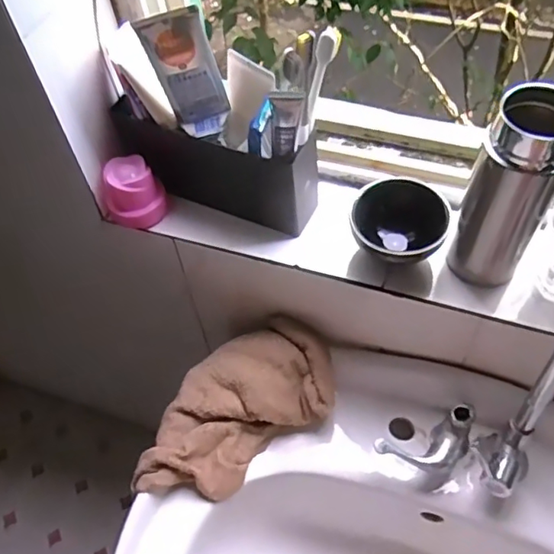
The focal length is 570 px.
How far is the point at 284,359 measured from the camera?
1.925 feet

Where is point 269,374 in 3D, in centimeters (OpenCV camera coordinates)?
(-0.7, 9.8, 58.0)

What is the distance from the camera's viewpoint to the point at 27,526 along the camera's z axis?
1.125 metres

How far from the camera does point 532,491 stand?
556 millimetres

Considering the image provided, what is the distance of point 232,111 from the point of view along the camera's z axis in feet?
1.689

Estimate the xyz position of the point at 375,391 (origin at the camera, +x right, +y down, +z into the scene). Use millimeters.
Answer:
(106, 123, 618)

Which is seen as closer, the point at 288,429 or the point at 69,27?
the point at 69,27

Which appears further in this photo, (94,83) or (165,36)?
(94,83)

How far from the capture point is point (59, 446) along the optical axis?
122.3 centimetres

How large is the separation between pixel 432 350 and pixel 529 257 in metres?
0.137

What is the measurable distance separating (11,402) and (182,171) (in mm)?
928

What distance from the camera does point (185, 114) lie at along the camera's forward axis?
51.3 cm

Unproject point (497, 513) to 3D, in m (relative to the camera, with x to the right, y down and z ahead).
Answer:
(0.212, 0.227, 0.551)

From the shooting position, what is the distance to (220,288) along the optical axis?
2.286ft

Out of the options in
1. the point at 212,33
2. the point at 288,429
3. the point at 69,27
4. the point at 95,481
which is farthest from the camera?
the point at 212,33

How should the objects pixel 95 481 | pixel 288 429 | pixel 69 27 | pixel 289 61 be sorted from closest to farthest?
pixel 289 61, pixel 69 27, pixel 288 429, pixel 95 481

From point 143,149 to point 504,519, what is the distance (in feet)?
1.648

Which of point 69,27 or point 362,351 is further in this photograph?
point 362,351

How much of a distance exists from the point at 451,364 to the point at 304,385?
5.93 inches

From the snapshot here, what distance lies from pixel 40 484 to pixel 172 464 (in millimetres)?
773

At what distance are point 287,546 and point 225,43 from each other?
2197 mm

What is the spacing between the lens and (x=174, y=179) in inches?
23.26

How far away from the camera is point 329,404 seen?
0.578 m
